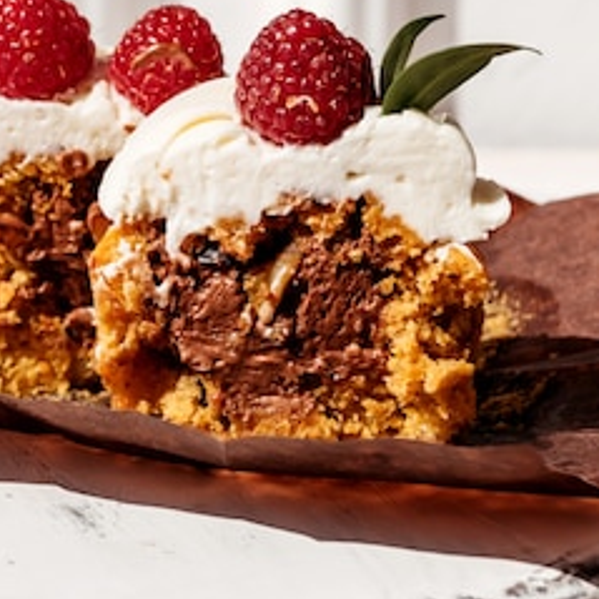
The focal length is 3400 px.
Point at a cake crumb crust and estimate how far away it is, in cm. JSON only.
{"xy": [291, 324], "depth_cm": 54.2}
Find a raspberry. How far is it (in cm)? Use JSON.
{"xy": [304, 81], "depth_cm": 52.8}
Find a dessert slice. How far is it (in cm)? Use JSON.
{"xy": [302, 246], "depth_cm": 53.8}
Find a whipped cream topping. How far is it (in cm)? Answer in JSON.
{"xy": [264, 174], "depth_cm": 53.4}
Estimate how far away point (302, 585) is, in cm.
46.9
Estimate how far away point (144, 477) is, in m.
0.51
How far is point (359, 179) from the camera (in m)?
0.54
